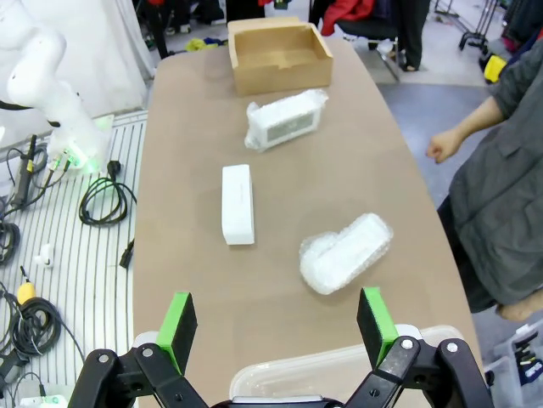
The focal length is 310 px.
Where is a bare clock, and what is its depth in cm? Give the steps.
Pixel: (238, 203)
Opposite edges: (235, 165), (238, 244)
Span in pixels = √((238 - 235)² + (244 - 165)²) = 79 px
True span ≈ 13.9 cm
Depth = focal length · true span / span in pixels = 310 · 13.9 / 79 = 54.5 cm
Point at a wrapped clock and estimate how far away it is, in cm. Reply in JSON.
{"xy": [347, 252], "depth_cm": 44.5}
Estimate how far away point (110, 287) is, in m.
0.64
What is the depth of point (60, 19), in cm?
119.8
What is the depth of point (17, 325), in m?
0.56
